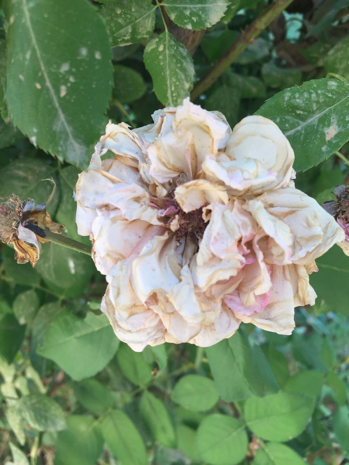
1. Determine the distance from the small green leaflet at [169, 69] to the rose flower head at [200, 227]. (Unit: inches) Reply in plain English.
The vector from the small green leaflet at [169, 69] to the rose flower head at [200, 227] has a length of 2.6 in.
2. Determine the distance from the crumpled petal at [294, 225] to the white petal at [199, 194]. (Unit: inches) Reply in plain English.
The vector from the crumpled petal at [294, 225] to the white petal at [199, 194] has a length of 1.1 in.
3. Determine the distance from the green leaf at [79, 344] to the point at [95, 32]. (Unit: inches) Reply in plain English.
The vector from the green leaf at [79, 344] to the point at [95, 32] has a length of 6.5 in.
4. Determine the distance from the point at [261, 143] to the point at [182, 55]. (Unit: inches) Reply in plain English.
The vector from the point at [261, 143] to the point at [182, 55] has a length of 2.4 in.
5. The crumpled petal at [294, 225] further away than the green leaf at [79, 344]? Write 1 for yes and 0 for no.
0
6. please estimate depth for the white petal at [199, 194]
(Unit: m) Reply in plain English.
From the viewpoint of this photo, the white petal at [199, 194] is 0.157 m away.
